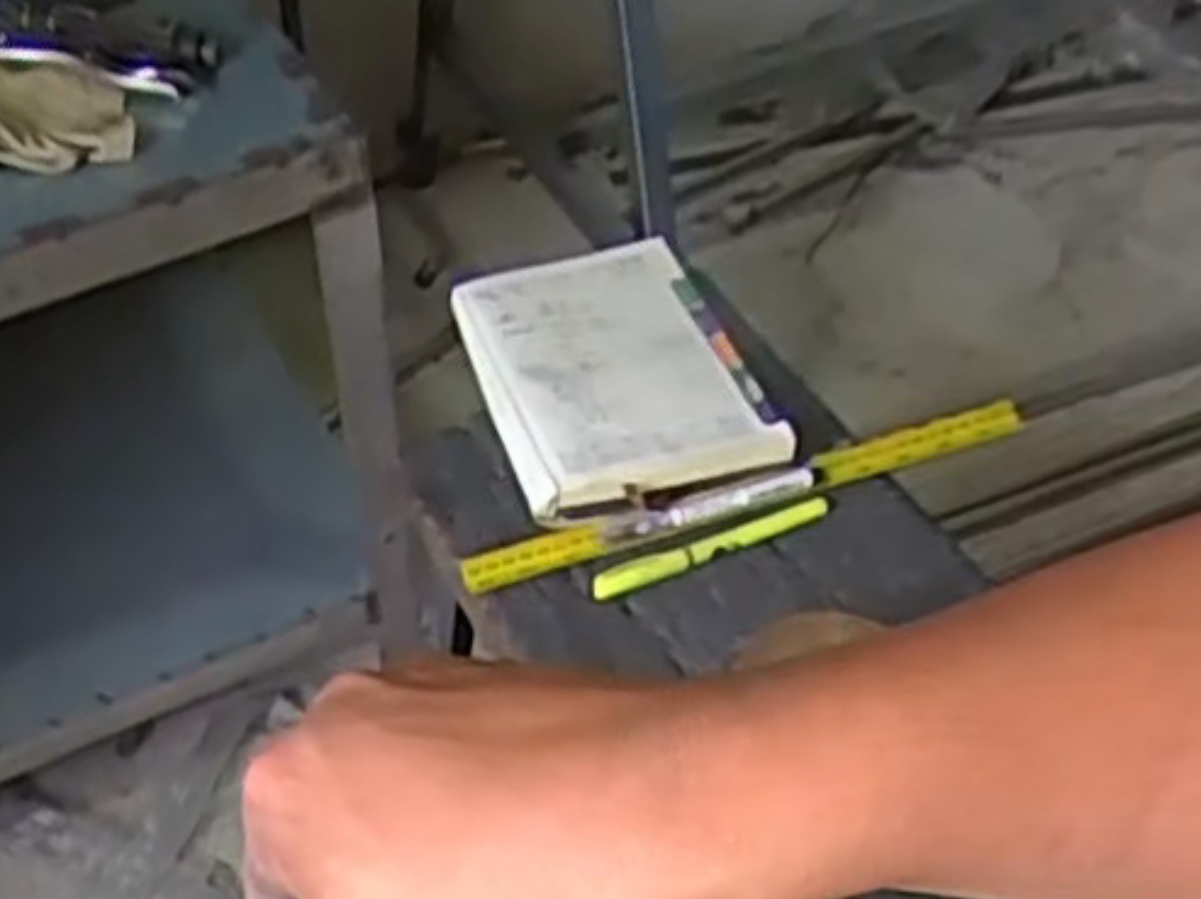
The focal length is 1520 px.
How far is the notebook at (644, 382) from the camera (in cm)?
92.4
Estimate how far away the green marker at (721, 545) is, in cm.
84.1
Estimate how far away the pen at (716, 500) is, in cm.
85.7
